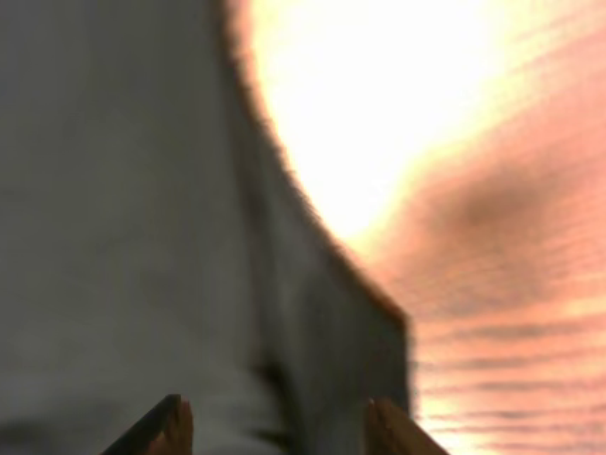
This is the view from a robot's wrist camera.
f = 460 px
Tell me the along-axis distance from the gripper's tips to the black garment at (85, 266). Use centimetres.
roughly 9.9 centimeters
Does the black garment at (85, 266) appear on the left or right relative to the tool tip?
left
